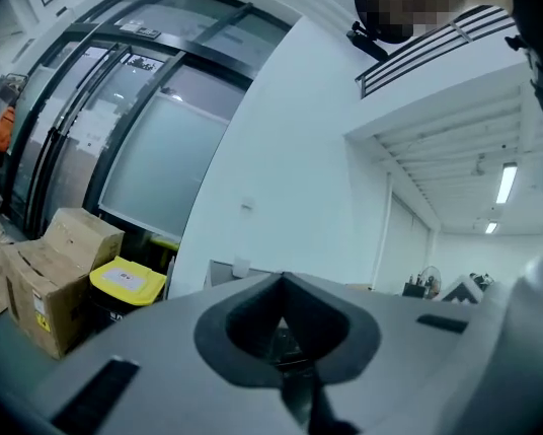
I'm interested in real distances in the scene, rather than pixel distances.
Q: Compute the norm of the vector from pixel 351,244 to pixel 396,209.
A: It comes to 5.4 feet.
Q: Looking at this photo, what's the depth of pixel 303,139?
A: 4.2 feet, roughly.
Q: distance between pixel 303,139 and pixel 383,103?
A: approx 2.9 feet
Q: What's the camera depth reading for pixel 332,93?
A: Depth: 4.6 feet.
